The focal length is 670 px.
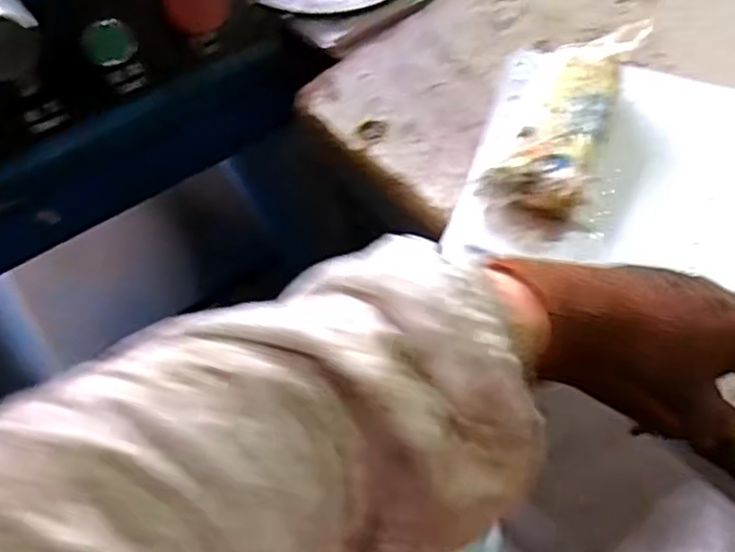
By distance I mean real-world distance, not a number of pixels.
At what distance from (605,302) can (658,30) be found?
36.3 cm

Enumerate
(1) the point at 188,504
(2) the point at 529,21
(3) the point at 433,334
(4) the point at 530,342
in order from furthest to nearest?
(2) the point at 529,21 → (4) the point at 530,342 → (3) the point at 433,334 → (1) the point at 188,504

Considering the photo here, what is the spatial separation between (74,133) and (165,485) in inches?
14.12

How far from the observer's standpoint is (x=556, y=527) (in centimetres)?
55.5

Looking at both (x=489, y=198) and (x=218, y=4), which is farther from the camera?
(x=218, y=4)

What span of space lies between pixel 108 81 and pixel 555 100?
305 mm

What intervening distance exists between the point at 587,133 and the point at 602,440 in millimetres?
291

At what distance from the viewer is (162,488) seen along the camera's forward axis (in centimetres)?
17.9

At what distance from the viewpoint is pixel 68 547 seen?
0.166m

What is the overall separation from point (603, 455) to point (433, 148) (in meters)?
0.312

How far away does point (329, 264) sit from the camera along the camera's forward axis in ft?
0.769

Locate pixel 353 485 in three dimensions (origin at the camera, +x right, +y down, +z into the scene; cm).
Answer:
(-0.4, 6.4, 20.7)

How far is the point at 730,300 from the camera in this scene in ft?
0.864

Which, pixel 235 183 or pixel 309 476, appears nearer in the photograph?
pixel 309 476

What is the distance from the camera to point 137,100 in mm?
476

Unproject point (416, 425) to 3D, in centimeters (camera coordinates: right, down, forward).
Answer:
(1.4, 4.3, 19.5)

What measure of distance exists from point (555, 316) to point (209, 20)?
1.135 feet

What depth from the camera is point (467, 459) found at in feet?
0.671

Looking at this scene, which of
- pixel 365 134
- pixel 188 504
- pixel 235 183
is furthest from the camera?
pixel 235 183

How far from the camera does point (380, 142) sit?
17.91 inches

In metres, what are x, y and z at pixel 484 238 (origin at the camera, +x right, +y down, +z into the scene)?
(0.069, -0.022, 0.391)

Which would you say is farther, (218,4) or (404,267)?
(218,4)

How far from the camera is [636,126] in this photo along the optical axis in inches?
17.30
